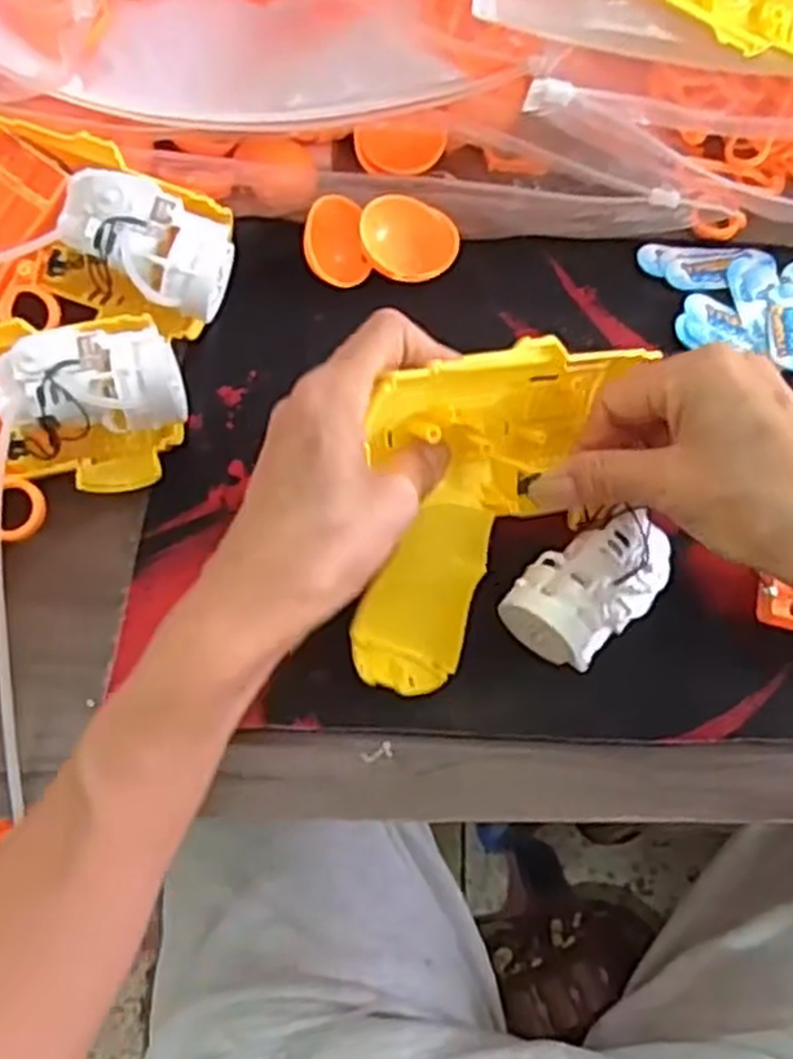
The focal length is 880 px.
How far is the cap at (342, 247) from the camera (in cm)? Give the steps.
Opposite edges: (337, 194), (337, 288)
True span ~ 4.2 cm
Span in pixels = 288 - 194 = 94 px
Depth = focal length * true span / span in pixels = 880 * 4.2 / 94 = 39.3 cm
